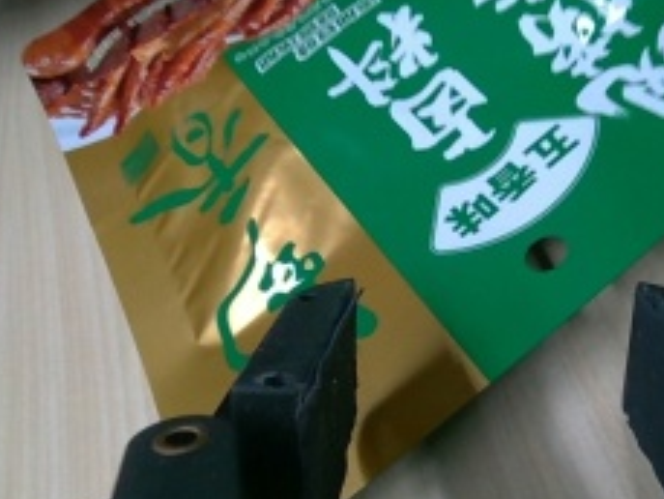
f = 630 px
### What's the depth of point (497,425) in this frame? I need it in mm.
about 112 millimetres

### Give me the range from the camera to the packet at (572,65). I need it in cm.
about 13.9 centimetres

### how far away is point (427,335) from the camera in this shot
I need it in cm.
about 12.3 centimetres

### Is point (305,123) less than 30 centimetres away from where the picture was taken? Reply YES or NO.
YES

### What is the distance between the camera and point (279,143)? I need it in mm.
about 168 millimetres

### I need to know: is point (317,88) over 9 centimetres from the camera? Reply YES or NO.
YES

